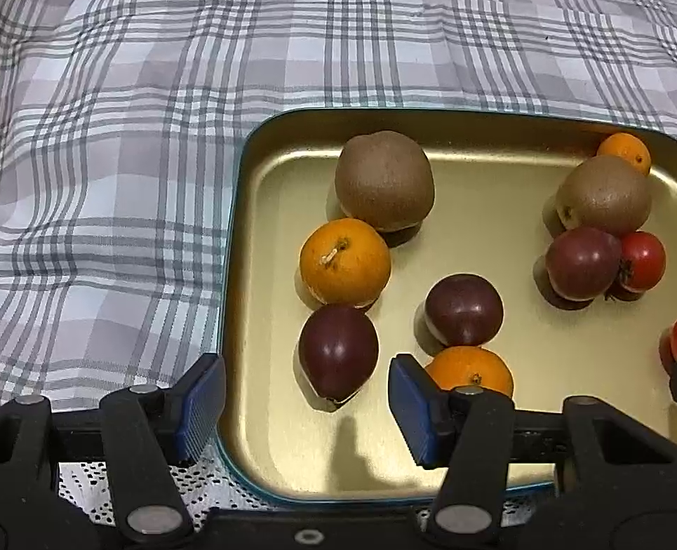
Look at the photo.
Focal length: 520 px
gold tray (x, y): (x=488, y=206)
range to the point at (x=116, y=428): 8 cm
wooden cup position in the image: wooden cup not found
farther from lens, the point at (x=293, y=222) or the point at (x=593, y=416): the point at (x=293, y=222)
